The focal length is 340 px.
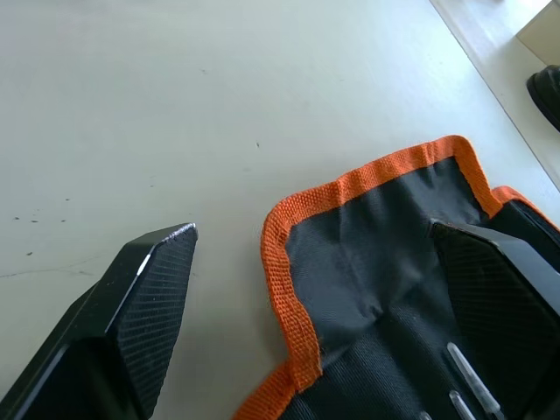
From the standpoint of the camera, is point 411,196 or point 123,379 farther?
point 411,196

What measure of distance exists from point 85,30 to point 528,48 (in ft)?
1.356

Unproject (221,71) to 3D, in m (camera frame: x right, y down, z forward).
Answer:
(-0.028, -0.066, 0.163)

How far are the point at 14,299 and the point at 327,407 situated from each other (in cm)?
8.9

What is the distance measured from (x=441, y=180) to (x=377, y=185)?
0.144 ft

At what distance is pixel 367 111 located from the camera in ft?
0.623

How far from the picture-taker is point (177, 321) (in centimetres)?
8.4

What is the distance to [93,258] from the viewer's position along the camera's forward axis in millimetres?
101

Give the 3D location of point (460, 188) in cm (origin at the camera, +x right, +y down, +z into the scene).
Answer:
(8.9, -1.0, 16.7)

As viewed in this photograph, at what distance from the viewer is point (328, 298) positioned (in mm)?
107

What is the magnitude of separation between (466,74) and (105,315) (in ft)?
0.992

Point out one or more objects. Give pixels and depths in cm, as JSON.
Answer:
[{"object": "black fabric", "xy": [376, 263], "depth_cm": 12.2}]

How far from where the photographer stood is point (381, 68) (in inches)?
8.69

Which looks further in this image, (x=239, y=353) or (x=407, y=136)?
(x=407, y=136)

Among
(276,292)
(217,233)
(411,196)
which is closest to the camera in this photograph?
(276,292)

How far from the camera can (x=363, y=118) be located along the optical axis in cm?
18.5

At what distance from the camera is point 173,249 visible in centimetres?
8.3

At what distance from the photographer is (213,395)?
0.089m
